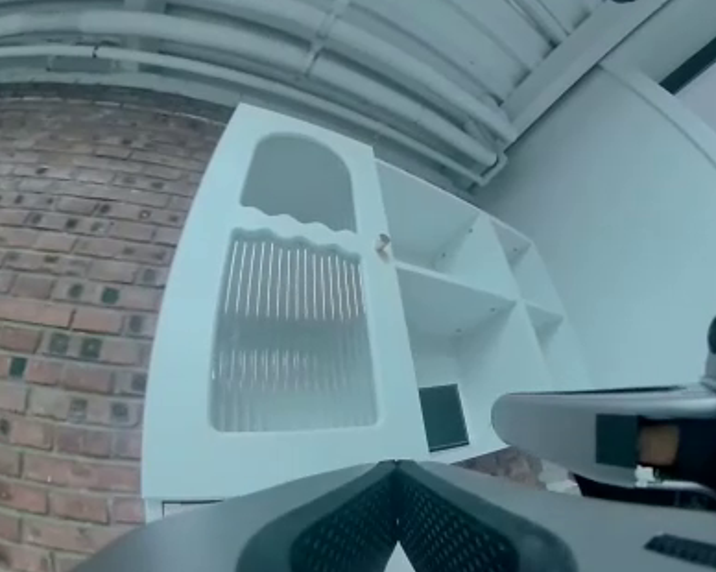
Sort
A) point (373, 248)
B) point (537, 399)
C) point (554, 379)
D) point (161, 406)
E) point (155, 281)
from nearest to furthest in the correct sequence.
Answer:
point (537, 399) < point (161, 406) < point (373, 248) < point (155, 281) < point (554, 379)

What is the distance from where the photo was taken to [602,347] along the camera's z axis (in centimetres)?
84.5

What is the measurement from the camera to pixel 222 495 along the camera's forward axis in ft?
0.62

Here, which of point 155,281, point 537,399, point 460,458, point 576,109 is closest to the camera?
point 537,399

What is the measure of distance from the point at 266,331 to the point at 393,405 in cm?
17.0

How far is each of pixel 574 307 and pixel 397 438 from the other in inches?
44.61

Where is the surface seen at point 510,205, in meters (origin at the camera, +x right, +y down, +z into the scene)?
(0.824, -0.465, 1.396)

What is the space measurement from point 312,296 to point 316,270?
0.04 metres

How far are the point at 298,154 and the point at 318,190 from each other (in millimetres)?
98

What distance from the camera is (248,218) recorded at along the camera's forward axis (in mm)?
362

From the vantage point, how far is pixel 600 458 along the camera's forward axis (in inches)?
2.56

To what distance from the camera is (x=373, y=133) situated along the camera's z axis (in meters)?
1.24

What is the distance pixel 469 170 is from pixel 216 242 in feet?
4.66

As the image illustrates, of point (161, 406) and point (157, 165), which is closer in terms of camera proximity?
point (161, 406)

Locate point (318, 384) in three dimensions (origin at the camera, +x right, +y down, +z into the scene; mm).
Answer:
(-45, 108, 294)

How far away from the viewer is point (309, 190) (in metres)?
0.46

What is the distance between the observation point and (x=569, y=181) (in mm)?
1095

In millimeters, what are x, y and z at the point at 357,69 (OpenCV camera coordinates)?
(-28, -1081, 1238)

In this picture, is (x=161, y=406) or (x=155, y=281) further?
(x=155, y=281)

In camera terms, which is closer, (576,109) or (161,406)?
(161,406)

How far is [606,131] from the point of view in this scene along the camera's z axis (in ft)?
3.09

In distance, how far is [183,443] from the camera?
20.1cm

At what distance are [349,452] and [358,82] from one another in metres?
1.23
